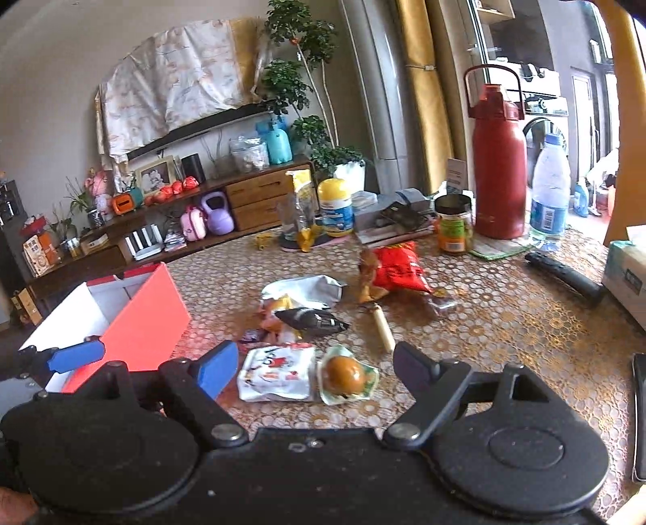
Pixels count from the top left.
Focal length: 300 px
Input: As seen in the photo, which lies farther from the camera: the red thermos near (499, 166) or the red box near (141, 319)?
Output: The red thermos.
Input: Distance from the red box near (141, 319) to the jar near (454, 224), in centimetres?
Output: 44.2 cm.
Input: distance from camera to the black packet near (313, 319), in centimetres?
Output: 31.8 cm.
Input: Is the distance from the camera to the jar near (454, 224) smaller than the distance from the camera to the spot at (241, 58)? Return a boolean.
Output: True
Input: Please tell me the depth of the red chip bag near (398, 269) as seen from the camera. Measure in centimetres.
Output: 35.9 cm.
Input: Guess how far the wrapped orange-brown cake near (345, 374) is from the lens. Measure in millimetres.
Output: 257 mm.
